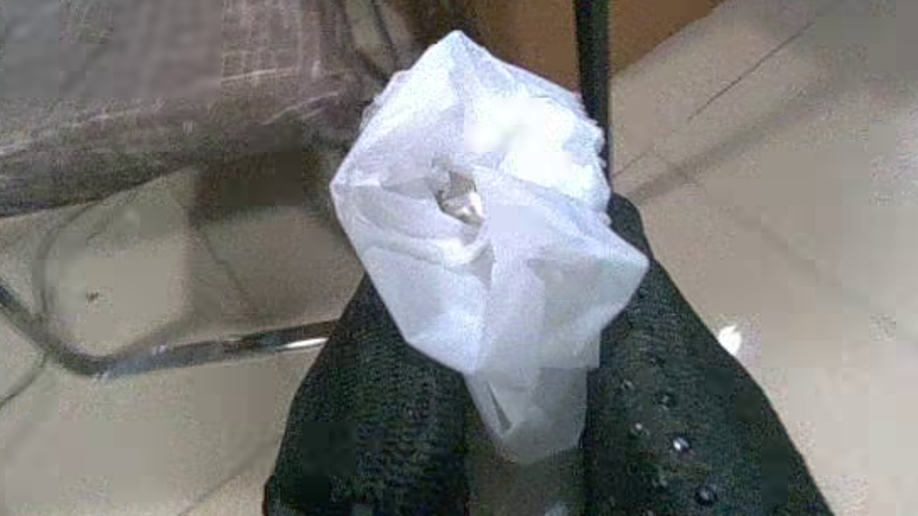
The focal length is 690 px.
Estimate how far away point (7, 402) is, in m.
0.85
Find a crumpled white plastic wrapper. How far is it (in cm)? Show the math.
Pixel: (478, 228)
Opposite edges: (399, 327), (603, 169)
Span in the image = √((603 - 399)² + (327 - 169)²) = 258 px
True span ≈ 2.6 cm
Distance = focal length · true span / span in the image = 690 · 2.6 / 258 = 7.0 cm
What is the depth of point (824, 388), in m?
0.69
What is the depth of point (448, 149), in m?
0.07
